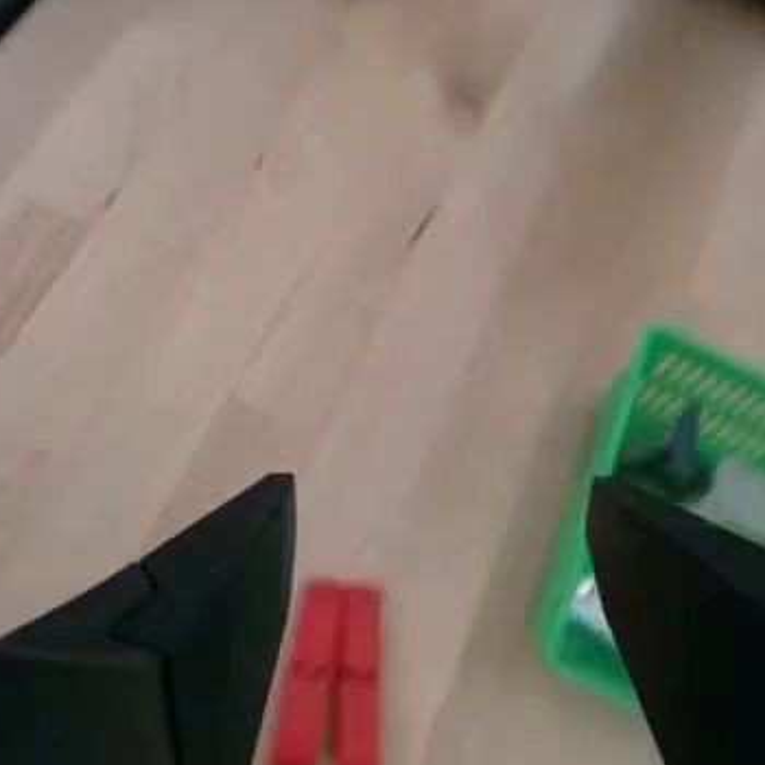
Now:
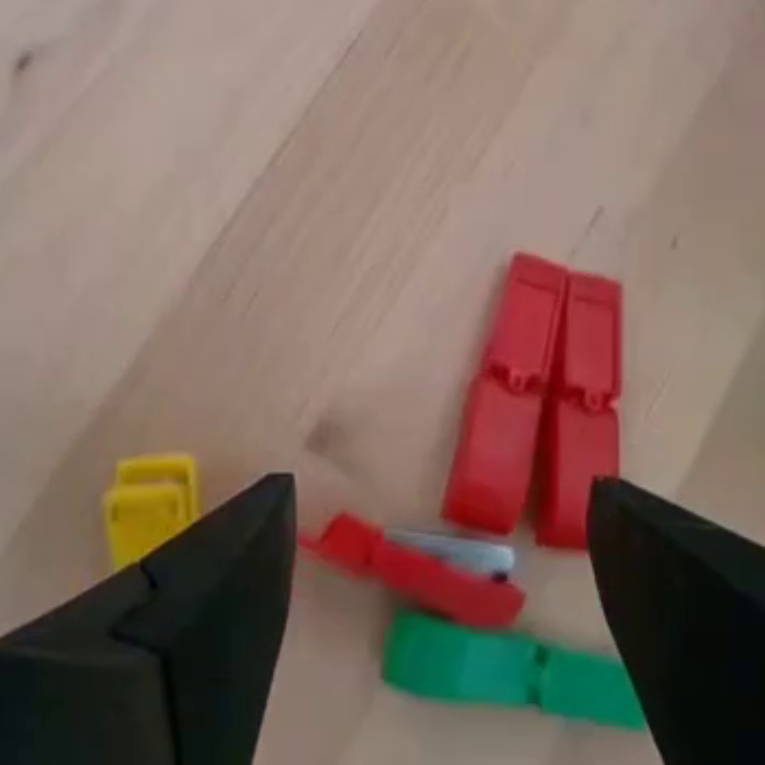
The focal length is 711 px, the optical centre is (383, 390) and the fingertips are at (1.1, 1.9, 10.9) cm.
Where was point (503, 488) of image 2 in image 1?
[306, 744]
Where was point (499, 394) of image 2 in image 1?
[298, 683]
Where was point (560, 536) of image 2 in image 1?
out of view
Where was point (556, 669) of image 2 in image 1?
out of view
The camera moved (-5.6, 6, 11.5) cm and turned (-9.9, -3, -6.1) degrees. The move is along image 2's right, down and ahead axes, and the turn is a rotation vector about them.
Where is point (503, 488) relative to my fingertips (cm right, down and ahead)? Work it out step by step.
In image 1: (306, 744)
Lens distortion: small
With the camera's turn undone = (306, 744) rotated by (9.9, 3, 6.1) degrees = (319, 593)
Shift in x = 319 - 503 = -184 px
Pixels from centre = 319 - 383 = -64 px
Depth = (focal length * move right - pixels from centre * move ahead) / shift = (711 * (-5.6) - (-64) * 11.5) / (-184) = (-3981.6 - (-736)) / (-184) = -3245.6 / (-184) = 17.6 cm
Right of the camera = (x - centre x) * depth / focal length = (503 - 383) * 17.6 / 711 = 3.0 cm
Down from the camera = (y - centre y) * depth / focal length = (488 - 390) * 17.6 / 711 = 2.4 cm
Offset = (right, down, depth) - fingertips = (3.0, 2.4, 17.6) - (1.1, 1.9, 10.9) = (1.9, 0.5, 6.7) cm
Between the fingers? no
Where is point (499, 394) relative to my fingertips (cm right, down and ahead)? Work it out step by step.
In image 1: (298, 683)
Lens distortion: small
With the camera's turn undone = (298, 683) rotated by (9.9, 3, 6.1) degrees = (316, 539)
Shift in x = 316 - 499 = -183 px
Pixels from centre = 316 - 383 = -67 px
Depth = (focal length * move right - pixels from centre * move ahead) / shift = (711 * (-5.6) - (-67) * 11.5) / (-183) = (-3981.6 - (-770.5)) / (-183) = -3211.1 / (-183) = 17.5 cm
Right of the camera = (x - centre x) * depth / focal length = (499 - 383) * 17.5 / 711 = 2.9 cm
Down from the camera = (y - centre y) * depth / focal length = (394 - 390) * 17.5 / 711 = 0.1 cm
Offset = (right, down, depth) - fingertips = (2.9, 0.1, 17.5) - (1.1, 1.9, 10.9) = (1.8, -1.8, 6.6) cm
Between the fingers? no
